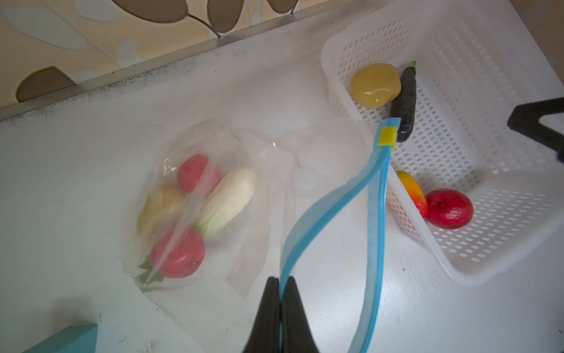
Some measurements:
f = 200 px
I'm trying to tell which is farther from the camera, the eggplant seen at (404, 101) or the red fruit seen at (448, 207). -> the eggplant
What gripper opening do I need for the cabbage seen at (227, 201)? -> around 5 centimeters
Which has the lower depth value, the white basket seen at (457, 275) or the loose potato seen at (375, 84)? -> the white basket
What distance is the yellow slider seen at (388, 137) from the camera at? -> around 13 centimeters
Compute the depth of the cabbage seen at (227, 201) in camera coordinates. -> around 28 centimeters
